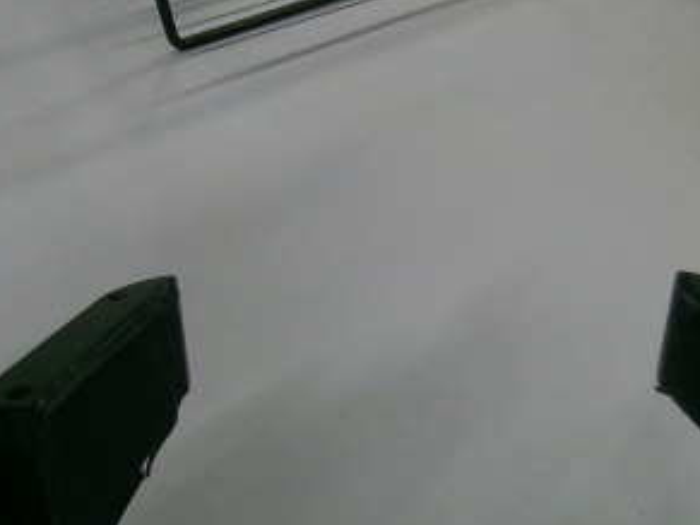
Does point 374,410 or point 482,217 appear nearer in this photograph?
point 374,410

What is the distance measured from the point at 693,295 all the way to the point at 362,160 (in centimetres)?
11.8

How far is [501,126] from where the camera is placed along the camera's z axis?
0.628 feet

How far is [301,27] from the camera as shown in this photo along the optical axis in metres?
0.221

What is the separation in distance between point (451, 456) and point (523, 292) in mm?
53

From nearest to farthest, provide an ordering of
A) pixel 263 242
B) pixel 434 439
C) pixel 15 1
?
pixel 434 439, pixel 263 242, pixel 15 1

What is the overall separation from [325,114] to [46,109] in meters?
0.098

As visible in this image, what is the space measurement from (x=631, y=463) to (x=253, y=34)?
202mm

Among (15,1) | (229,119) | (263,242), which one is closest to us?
(263,242)

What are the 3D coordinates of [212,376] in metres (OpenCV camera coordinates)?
(-0.035, 0.029, 0.134)

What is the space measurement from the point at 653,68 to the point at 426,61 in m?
0.098

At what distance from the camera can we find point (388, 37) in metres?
0.220

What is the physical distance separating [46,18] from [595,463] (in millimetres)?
254

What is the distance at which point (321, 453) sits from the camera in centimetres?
12.4

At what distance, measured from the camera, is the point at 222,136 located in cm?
18.3

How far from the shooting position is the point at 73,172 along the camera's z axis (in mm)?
171

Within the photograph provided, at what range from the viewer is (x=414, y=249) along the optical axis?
158mm

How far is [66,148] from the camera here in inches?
6.95

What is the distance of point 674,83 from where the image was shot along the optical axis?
21.2 cm

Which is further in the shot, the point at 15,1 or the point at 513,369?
the point at 15,1

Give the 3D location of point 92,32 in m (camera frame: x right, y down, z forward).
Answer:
(-0.103, -0.092, 0.213)

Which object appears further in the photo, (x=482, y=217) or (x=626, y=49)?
(x=626, y=49)

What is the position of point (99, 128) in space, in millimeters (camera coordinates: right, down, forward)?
(-86, -46, 182)
